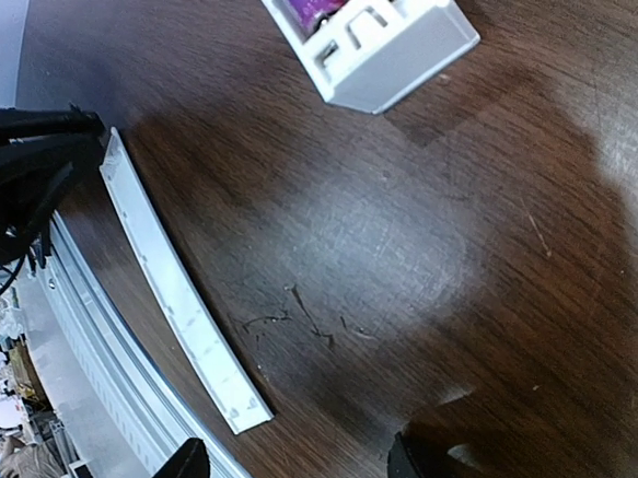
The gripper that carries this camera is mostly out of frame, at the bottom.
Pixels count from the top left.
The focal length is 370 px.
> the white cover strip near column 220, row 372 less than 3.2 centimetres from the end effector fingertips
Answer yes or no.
no
